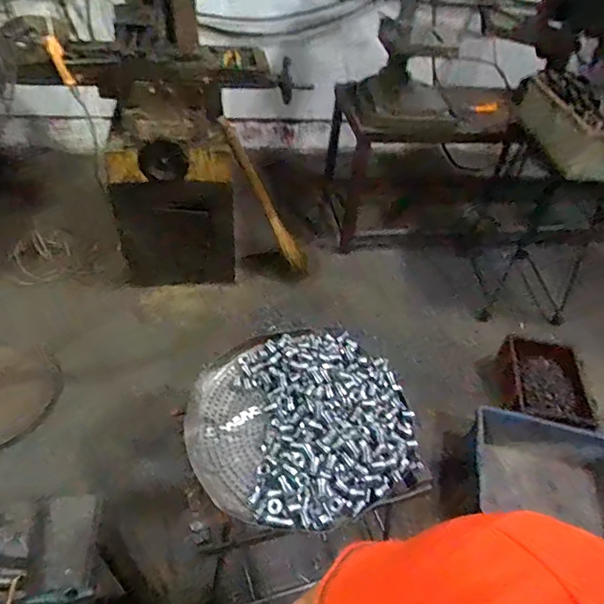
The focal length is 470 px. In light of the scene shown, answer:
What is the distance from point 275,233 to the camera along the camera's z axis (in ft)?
6.380

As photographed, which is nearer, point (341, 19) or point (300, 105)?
point (341, 19)

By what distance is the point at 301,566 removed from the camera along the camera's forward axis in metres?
1.286

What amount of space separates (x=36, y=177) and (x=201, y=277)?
2.568 feet

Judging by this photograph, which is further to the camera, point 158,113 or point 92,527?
point 158,113

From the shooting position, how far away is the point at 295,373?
859 mm

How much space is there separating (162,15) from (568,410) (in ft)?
6.473

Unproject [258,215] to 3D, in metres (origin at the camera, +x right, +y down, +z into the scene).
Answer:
(-0.176, -0.348, 1.891)

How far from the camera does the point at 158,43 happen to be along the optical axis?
1765mm

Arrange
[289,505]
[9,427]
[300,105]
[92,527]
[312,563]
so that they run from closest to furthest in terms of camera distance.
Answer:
[92,527], [289,505], [312,563], [9,427], [300,105]

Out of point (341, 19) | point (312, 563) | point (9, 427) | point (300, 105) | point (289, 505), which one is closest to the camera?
point (289, 505)

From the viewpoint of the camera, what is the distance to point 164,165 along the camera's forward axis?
1.545 meters

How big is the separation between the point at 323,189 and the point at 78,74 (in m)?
1.333

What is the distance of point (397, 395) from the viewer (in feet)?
2.818

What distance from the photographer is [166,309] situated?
1.862 m

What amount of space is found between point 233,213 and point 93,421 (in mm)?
936

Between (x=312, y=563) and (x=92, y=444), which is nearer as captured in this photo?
(x=312, y=563)

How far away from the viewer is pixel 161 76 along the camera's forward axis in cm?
157.1

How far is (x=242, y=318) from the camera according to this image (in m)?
1.937

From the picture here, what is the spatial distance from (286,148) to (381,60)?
831mm

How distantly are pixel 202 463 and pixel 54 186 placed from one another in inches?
64.94

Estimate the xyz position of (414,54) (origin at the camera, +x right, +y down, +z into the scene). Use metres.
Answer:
(0.471, -1.037, 1.982)

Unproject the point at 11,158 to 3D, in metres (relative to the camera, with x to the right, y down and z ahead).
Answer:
(-1.184, -0.584, 1.921)
